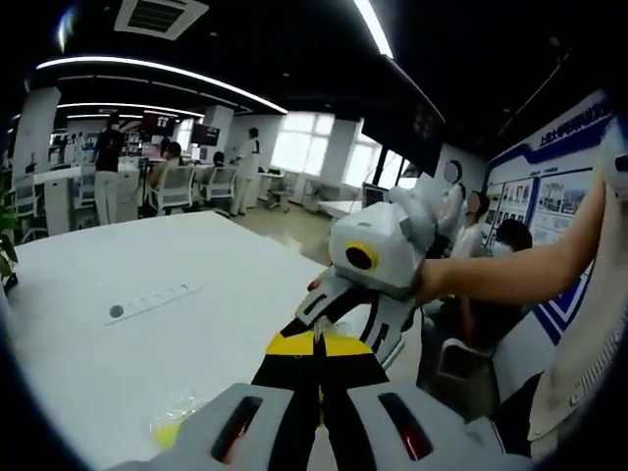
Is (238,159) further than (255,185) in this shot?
No

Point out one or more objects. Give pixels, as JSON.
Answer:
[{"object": "tabletop", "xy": [147, 333]}]

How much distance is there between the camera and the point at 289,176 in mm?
4856

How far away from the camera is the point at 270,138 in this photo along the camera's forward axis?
212.28 inches

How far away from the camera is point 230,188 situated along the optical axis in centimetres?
304.7

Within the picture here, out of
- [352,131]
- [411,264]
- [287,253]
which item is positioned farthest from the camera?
[352,131]

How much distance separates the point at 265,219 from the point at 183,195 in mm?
1745

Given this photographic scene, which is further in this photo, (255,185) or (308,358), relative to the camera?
(255,185)

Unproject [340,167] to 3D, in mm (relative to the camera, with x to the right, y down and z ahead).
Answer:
(528, -1653, 4810)

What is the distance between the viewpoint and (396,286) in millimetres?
149

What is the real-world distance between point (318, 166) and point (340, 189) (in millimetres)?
872

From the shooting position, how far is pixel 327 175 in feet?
16.250

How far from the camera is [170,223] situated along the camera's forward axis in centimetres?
78.3

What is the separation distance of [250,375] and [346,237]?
0.320 metres

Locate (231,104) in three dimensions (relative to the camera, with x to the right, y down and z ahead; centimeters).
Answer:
(-266.1, -401.9, 502.7)

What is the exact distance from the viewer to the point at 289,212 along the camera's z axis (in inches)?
183.46

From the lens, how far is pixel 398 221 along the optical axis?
5.67 inches

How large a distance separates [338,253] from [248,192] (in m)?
4.088
